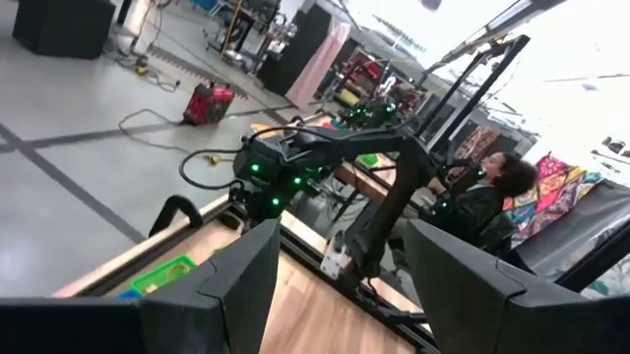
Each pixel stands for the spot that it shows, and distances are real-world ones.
The spot at pixel (136, 69) lies at a distance from the spot at pixel (272, 328) of about 3.81m.
From the viewpoint of this photo, the spot at pixel (136, 69) is 3.52m away.
From the lens, the spot at pixel (31, 257) is about 1.33m away.
From the viewpoint of this photo, the spot at pixel (511, 33) is 3.13m away.
In this image, the depth of the spot at pixel (143, 98) is roughly 3.11m.
The spot at pixel (272, 328) lies at roughly 0.61m from the camera.
Between the spot at pixel (245, 293) and the spot at pixel (390, 295), the greater distance from the camera belongs to the spot at pixel (390, 295).
